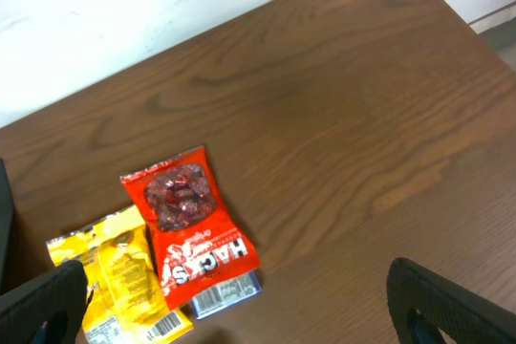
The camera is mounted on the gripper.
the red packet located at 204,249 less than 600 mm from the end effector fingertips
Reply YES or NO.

YES

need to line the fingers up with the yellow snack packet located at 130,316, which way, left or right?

Left.

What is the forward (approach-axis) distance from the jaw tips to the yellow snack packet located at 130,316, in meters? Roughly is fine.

The yellow snack packet located at 130,316 is 0.16 m ahead.

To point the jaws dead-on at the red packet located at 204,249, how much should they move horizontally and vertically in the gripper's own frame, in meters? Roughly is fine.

To center the red packet located at 204,249 on the tool axis, the gripper moves 0.03 m to the left and 0.15 m down.

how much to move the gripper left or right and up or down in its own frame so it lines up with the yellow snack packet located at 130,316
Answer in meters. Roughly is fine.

Aligning the claw with the yellow snack packet located at 130,316 in the gripper's frame takes 0.11 m to the left and 0.21 m down.

